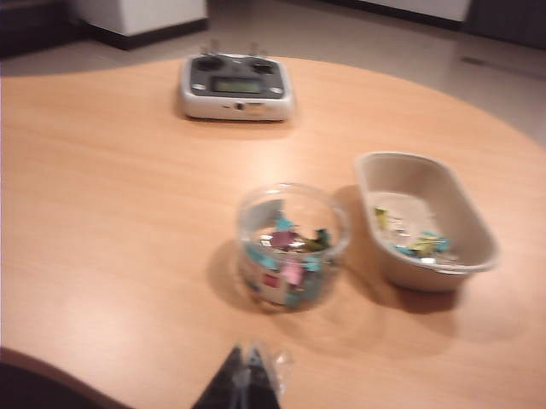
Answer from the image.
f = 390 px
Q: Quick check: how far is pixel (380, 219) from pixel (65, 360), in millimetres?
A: 311 mm.
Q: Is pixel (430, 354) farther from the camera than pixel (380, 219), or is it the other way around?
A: Pixel (380, 219).
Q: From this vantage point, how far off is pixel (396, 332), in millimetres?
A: 326 mm.
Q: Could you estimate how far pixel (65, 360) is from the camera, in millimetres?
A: 284 mm.
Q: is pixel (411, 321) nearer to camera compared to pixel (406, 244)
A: Yes.
